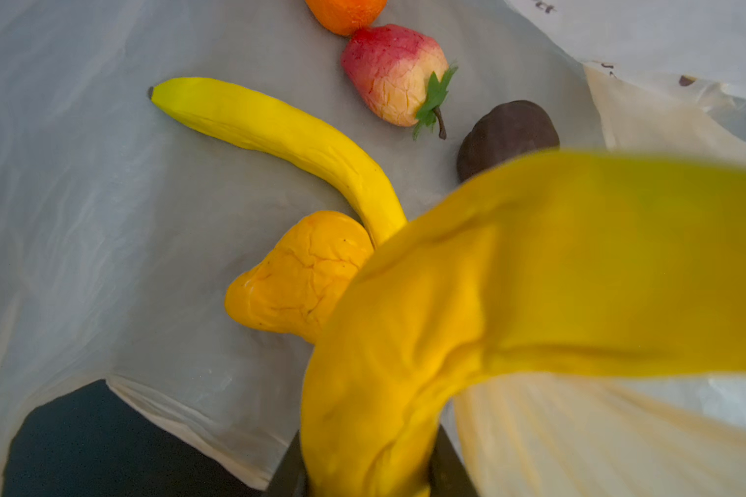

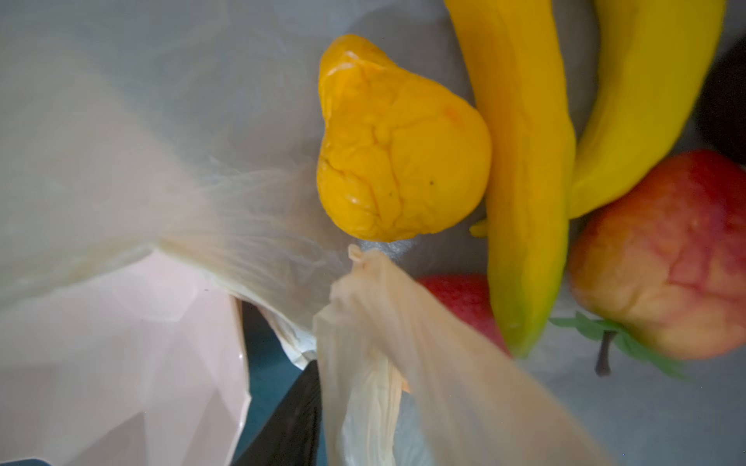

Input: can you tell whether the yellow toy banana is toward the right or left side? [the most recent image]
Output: Right.
